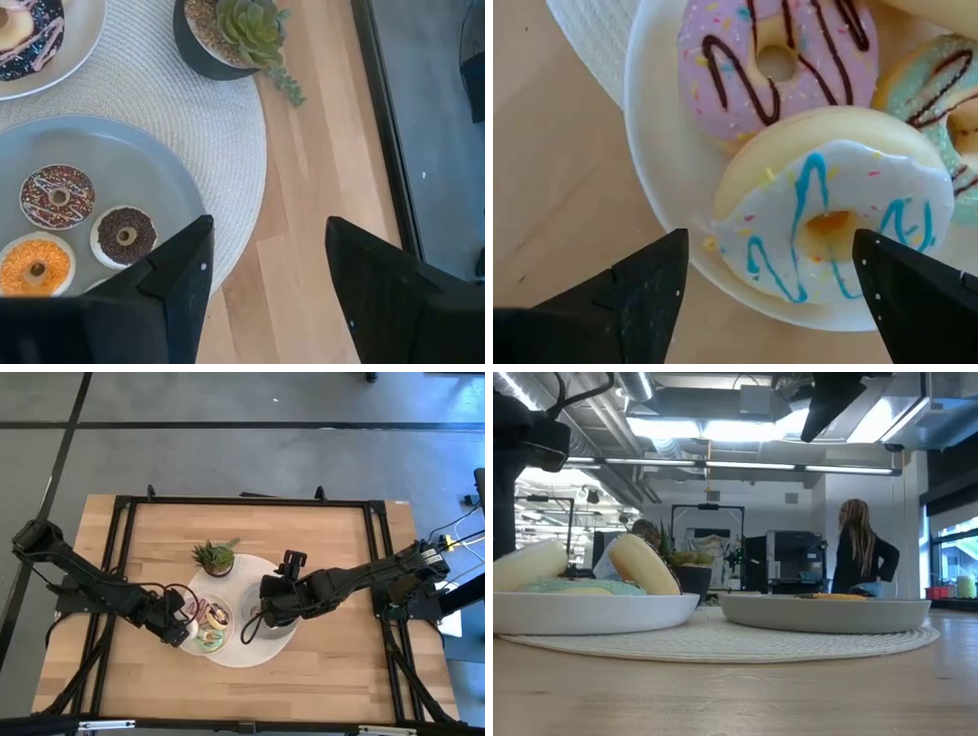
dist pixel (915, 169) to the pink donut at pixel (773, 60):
7 centimetres.
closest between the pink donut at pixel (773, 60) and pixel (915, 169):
Pixel (915, 169).
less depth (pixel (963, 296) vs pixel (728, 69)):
Pixel (963, 296).
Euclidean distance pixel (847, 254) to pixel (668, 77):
10 centimetres.
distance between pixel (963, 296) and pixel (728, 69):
10 centimetres.
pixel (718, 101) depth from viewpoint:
13 centimetres.
